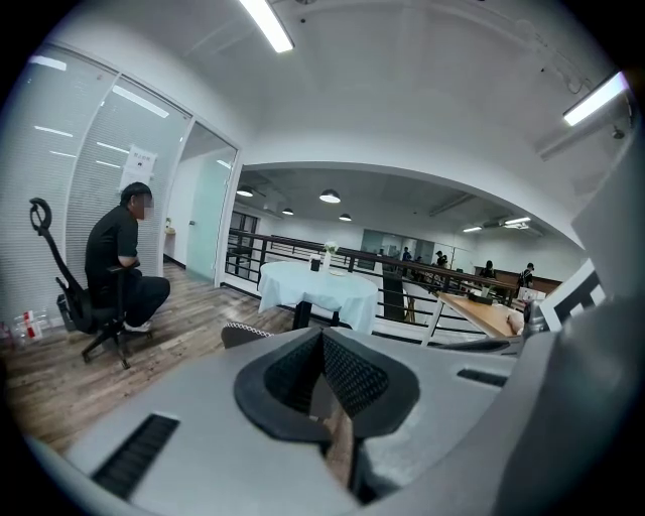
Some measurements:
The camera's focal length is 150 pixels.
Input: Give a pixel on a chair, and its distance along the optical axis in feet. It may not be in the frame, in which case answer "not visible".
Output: x=248, y=333, 1 ft
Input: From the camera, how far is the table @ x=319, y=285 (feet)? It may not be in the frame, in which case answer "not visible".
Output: 3 ft.
